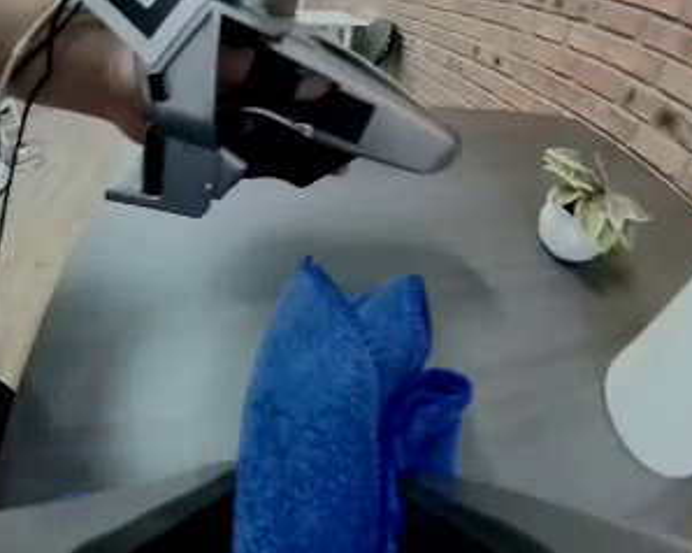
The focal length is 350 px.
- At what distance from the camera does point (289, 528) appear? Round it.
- The camera is separated from point (289, 528) by 7 centimeters.
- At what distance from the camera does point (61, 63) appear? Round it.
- The camera is separated from point (61, 63) by 13 centimeters.
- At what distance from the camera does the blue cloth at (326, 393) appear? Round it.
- The camera is separated from the blue cloth at (326, 393) by 9 centimeters.
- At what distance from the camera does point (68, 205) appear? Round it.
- The camera is separated from point (68, 205) by 157 centimeters.
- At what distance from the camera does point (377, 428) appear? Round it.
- The camera is separated from point (377, 428) by 9 centimeters.
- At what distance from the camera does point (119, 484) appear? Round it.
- The camera is separated from point (119, 484) by 13 centimeters.
